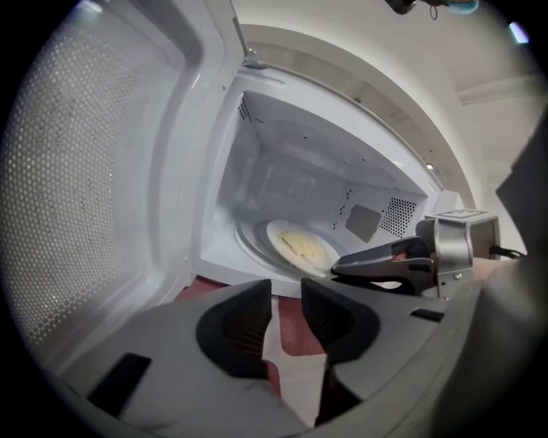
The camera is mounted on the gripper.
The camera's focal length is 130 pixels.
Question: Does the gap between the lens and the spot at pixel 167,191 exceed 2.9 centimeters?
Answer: yes

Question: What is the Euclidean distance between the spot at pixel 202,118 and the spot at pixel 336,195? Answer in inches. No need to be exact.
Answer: 15

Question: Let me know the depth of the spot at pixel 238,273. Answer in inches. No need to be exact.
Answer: 6

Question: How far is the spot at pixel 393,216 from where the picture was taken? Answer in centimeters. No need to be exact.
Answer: 20

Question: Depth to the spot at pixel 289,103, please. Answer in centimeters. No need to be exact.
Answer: 9

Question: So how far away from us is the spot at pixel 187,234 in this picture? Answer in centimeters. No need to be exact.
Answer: 10

